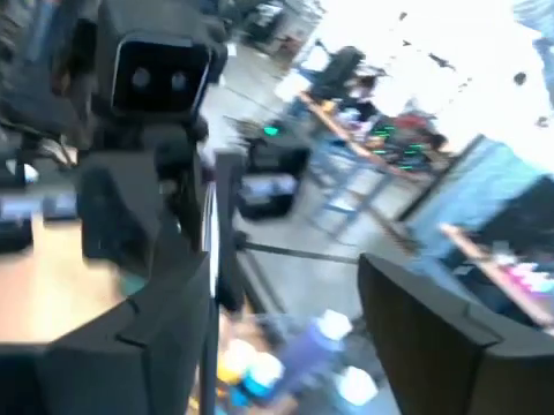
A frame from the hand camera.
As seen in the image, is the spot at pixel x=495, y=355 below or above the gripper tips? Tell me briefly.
In the image, the spot at pixel x=495, y=355 is below the gripper tips.

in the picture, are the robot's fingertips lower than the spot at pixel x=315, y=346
No.

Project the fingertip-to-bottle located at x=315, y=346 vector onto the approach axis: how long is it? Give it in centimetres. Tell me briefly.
About 25.6 centimetres.

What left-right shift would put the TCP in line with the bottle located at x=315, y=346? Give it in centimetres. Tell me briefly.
From here, 6.2 centimetres right.

